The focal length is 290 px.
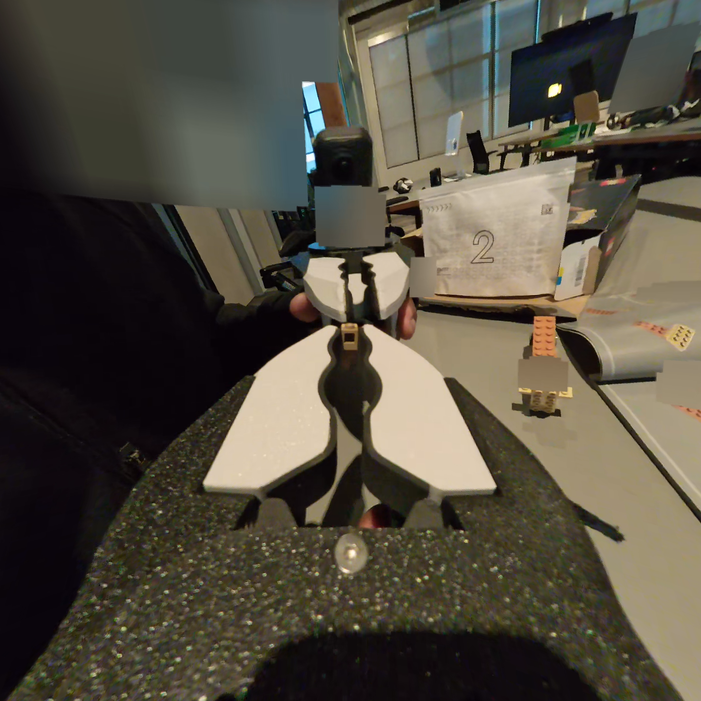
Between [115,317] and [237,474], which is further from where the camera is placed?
[115,317]

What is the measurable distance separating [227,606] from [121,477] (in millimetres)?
189

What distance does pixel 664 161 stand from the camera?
6.908ft

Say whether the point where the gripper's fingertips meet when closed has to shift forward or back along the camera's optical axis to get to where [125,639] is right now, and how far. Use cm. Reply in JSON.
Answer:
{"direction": "back", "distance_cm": 10.4}

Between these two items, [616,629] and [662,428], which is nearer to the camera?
[616,629]

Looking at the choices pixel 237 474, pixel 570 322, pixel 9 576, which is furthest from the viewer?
pixel 570 322

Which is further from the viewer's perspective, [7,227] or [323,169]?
[323,169]

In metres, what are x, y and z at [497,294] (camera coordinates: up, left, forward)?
(0.072, -0.190, 0.380)

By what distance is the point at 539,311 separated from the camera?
314 mm

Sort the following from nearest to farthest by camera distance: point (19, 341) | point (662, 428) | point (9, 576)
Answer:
point (9, 576) < point (19, 341) < point (662, 428)

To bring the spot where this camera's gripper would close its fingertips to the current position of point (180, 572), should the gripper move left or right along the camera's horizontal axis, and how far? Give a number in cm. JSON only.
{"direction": "left", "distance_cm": 2.7}

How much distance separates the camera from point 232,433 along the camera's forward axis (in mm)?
75

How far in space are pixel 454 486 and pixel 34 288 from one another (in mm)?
232

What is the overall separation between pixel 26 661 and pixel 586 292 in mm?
512

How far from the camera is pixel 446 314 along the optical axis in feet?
1.289

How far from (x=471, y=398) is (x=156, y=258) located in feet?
0.924

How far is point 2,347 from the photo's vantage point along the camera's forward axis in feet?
0.483

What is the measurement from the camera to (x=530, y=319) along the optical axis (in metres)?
0.334

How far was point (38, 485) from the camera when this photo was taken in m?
0.145

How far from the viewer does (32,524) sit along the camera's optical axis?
0.467 feet

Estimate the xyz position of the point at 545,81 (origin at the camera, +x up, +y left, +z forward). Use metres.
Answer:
(3.953, -2.863, 4.324)

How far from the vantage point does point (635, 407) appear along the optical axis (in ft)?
0.674

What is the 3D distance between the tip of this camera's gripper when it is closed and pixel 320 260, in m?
0.099

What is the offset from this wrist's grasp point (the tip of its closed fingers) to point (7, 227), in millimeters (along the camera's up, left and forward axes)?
(56, 183, 13)

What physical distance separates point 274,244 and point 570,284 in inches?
167.92

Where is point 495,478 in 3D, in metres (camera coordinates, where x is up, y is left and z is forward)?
(-0.029, -0.032, 0.066)

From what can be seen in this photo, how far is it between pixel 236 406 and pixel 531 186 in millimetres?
387
